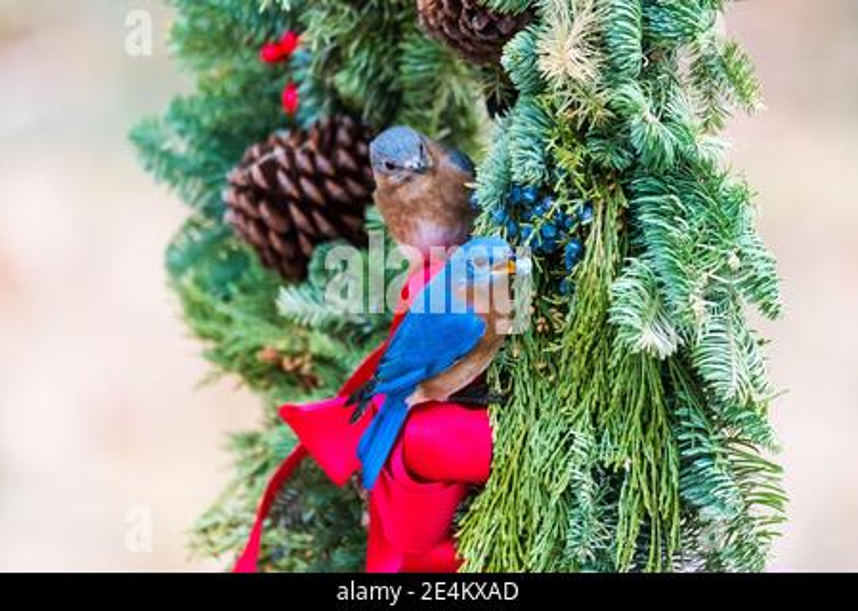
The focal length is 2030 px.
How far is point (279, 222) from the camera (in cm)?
130.7
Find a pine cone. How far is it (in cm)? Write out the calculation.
Pixel: (302, 193)
Opposite edges: (251, 243), (365, 128)
Apparent span = √((365 - 251)² + (243 - 128)²) = 162 px
Real span ≈ 10.3 cm
Distance from the camera = focal length × real span / apparent span = 2030 × 10.3 / 162 = 129.1 cm
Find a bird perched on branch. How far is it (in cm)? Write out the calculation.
Pixel: (440, 342)
Opposite edges: (364, 485), (507, 245)
Apparent span = √((507 - 364)² + (485 - 245)²) = 279 px
Real span ≈ 14.7 cm
Distance from the camera = focal length × real span / apparent span = 2030 × 14.7 / 279 = 107.0 cm
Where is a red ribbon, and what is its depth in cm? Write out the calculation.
Pixel: (407, 472)
Opposite edges: (369, 568), (434, 270)
Apparent span = √((434 - 369)² + (568 - 270)²) = 305 px
Real span ≈ 16.6 cm
Distance from the camera = focal length × real span / apparent span = 2030 × 16.6 / 305 = 110.5 cm
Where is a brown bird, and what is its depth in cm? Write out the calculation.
Pixel: (423, 191)
Opposite edges: (392, 128), (448, 247)
Apparent span = √((448 - 392)² + (247 - 128)²) = 132 px
Real span ≈ 7.1 cm
Distance from the camera = focal length × real span / apparent span = 2030 × 7.1 / 132 = 109.2 cm
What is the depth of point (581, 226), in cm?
105.6
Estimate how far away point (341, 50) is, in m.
1.277
